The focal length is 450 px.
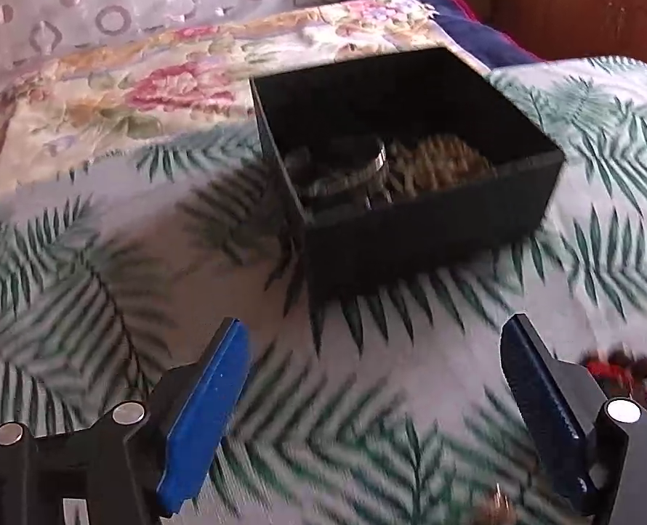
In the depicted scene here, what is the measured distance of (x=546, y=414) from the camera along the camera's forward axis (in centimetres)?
8.2

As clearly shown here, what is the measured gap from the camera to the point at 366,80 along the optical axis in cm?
25.5

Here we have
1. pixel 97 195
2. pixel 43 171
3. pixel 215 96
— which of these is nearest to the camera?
pixel 97 195

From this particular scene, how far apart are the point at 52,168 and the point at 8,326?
0.67 m

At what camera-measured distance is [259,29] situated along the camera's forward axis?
112.8 cm

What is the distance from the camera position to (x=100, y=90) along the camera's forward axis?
977 mm

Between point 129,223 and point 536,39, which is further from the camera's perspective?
point 536,39

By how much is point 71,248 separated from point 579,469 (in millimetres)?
270

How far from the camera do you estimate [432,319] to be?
19.8 centimetres

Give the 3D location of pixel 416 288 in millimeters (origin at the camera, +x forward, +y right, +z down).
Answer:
(209, 44, 13)

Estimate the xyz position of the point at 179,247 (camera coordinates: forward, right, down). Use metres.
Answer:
(0.238, -0.080, -0.007)

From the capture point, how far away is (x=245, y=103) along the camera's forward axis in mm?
869

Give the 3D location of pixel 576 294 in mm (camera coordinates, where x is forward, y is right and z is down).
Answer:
(196, 124, 19)

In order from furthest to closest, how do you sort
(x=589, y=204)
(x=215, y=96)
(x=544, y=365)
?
(x=215, y=96) > (x=589, y=204) > (x=544, y=365)

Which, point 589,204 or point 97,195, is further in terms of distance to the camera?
point 97,195

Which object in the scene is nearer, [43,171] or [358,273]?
[358,273]

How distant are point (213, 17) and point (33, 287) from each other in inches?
75.13

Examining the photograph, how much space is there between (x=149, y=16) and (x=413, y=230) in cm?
196.5

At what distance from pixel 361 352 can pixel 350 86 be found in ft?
0.52

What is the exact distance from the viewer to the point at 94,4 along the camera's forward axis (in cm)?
149.9

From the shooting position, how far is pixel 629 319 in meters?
0.18

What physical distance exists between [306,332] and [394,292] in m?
0.04

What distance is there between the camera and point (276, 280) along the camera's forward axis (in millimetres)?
220
